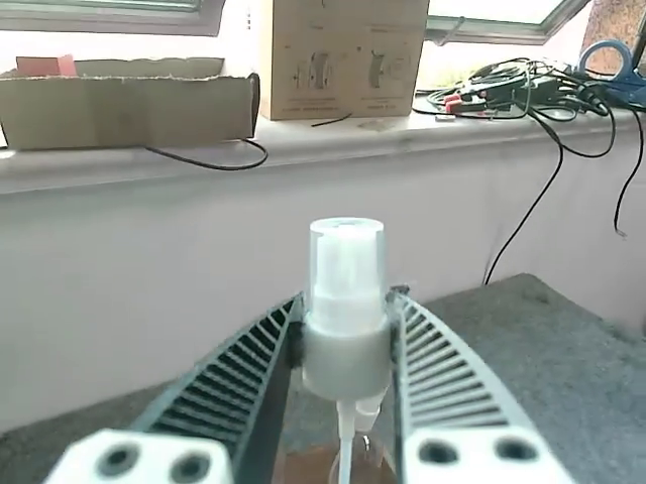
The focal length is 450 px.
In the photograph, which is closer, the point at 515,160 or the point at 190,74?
the point at 190,74

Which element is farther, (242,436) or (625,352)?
(625,352)

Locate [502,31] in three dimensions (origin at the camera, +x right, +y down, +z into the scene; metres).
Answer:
(0.435, -0.506, 1.106)

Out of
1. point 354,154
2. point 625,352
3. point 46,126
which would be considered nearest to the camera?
point 46,126

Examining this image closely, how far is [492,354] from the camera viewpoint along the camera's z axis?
590mm

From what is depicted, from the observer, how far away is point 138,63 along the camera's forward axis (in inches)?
17.24

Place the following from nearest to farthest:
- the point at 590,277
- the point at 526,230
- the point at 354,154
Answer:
the point at 354,154
the point at 526,230
the point at 590,277

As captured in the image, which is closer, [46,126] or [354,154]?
[46,126]

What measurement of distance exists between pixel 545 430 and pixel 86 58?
0.581m

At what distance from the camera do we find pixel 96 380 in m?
0.464

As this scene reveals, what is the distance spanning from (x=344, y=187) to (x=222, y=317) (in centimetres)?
20.4

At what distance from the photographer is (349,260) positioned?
119 mm

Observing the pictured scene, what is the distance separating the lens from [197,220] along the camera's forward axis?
45.7 centimetres

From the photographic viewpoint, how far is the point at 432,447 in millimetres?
77

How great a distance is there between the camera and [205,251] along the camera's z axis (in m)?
0.475

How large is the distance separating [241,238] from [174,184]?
9.5 cm

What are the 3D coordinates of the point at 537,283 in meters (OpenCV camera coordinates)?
(0.360, 0.072, 0.766)

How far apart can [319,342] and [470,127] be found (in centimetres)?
50.9

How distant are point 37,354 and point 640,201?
998 millimetres

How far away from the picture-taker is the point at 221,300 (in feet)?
1.659

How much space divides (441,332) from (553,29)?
1344mm

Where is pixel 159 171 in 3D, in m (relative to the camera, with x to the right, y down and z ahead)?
(-0.139, -0.059, 0.392)

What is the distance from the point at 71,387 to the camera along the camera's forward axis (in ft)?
1.487
